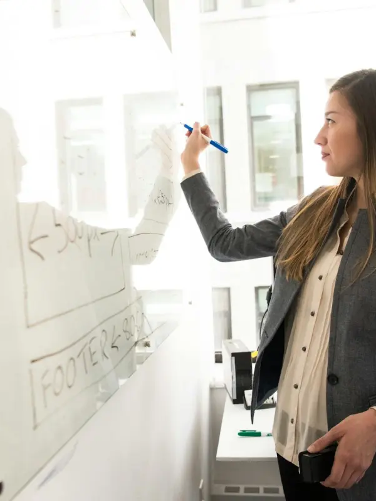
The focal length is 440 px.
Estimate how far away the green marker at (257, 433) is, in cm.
147.0
